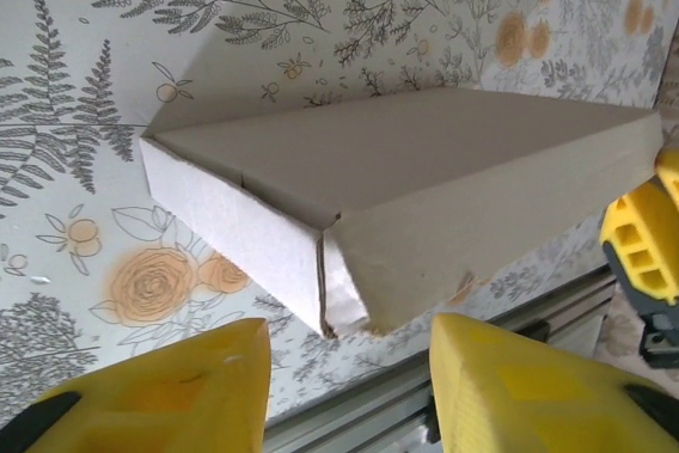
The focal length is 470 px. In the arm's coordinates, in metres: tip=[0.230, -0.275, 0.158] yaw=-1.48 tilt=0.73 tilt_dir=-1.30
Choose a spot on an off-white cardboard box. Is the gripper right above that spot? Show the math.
Off-white cardboard box: at (364, 208)
Spot straight below the gripper: (297, 298)
Error right in the image ≈ 0.014 m
Error up in the image ≈ 0.021 m
Image right, in the arm's axes = (cos(yaw), sin(yaw)) = (cos(-1.48), sin(-1.48)) = (0.091, -0.996)
Image up, in the arm's axes = (-sin(yaw), cos(yaw)) = (0.996, 0.091)
Move = error right × image right + error up × image up = 0.014 × (0.091, -0.996) + 0.021 × (0.996, 0.091) = (0.022, -0.012) m
Goal = tip + move = (0.230, -0.275) + (0.022, -0.012) = (0.252, -0.287) m
Distance to move = √(0.022² + (-0.012)²) = 0.025 m
Lined up (within 0.02 m)? 0.025 ≥ 0.02, so no
